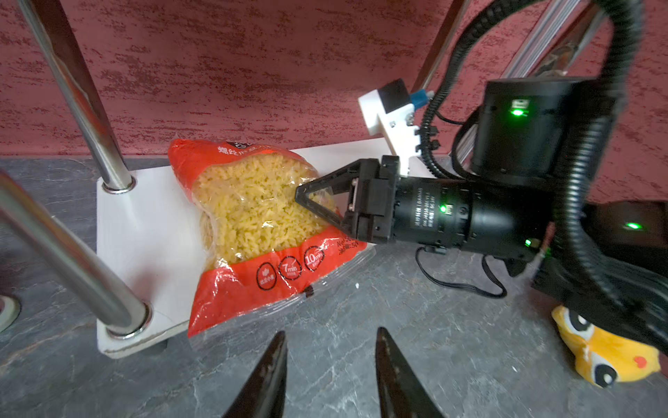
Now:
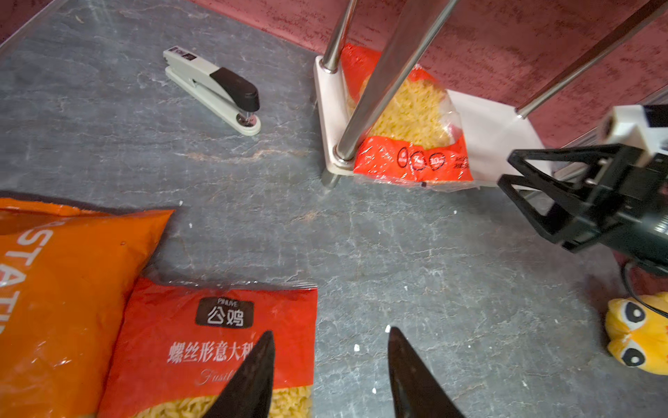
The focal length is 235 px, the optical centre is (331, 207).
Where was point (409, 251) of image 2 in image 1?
[300, 391]
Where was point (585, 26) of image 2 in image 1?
[409, 51]
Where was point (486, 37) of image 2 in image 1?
[326, 84]
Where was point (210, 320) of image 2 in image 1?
out of view
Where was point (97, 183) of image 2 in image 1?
out of view
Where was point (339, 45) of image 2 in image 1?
[108, 161]
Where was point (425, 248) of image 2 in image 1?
[325, 368]
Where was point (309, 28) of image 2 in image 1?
[122, 134]
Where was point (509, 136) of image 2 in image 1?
hidden
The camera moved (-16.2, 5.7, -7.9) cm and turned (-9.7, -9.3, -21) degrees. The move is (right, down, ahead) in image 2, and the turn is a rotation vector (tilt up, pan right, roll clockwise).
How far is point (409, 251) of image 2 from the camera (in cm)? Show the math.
Same point in image 1: (300, 391)
Lens distortion: small, but non-square pixels can throw off triangulation
Depth by eye ≈ 35.5 cm
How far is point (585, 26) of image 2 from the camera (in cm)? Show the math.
Same point in image 1: (409, 51)
Lens distortion: small, but non-square pixels can throw off triangulation
Depth by eye ≈ 44.4 cm
